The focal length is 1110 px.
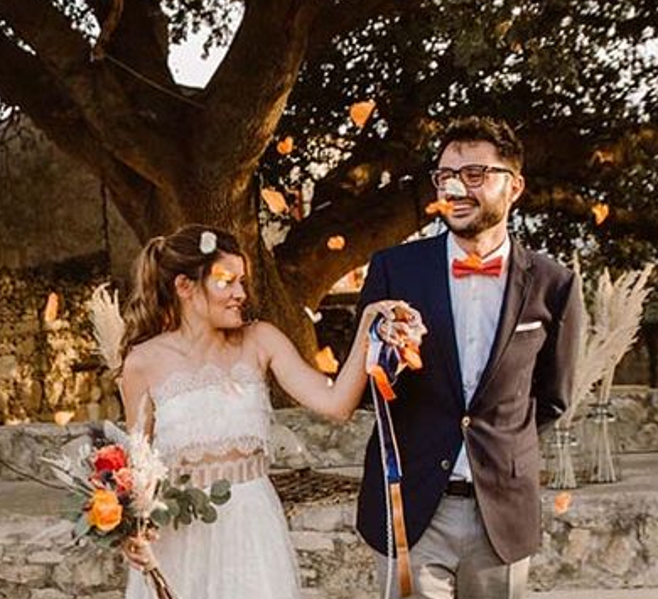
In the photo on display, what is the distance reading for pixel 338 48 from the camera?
11720 millimetres

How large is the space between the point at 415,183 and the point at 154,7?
3.03 metres

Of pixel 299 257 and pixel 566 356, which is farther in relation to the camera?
pixel 299 257

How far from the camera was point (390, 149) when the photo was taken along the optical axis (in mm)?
11519

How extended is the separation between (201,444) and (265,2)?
6394 mm

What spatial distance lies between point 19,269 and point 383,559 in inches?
621

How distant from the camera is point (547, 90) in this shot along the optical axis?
10.9m

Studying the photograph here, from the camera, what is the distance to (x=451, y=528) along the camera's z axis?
9.96 feet

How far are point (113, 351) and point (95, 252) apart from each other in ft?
35.1

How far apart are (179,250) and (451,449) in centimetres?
104

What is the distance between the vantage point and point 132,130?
9.32 meters

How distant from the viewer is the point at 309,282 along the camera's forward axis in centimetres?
1143

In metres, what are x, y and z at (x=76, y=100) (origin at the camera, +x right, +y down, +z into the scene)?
(-2.07, -1.63, 9.39)

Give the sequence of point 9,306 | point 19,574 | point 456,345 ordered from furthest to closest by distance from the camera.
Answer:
point 9,306 → point 19,574 → point 456,345

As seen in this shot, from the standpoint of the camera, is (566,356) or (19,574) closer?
(566,356)

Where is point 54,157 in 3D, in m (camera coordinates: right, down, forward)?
(-4.67, -2.40, 19.43)

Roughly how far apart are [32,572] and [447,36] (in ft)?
15.4

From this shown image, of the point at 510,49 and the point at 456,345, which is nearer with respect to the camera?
the point at 456,345

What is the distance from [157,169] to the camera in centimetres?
940

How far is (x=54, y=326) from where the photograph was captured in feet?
59.6

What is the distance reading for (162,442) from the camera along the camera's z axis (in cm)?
330

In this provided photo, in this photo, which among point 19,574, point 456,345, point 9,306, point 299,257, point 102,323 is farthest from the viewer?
point 9,306

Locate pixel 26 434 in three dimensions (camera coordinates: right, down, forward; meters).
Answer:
(-2.80, 1.26, 10.36)
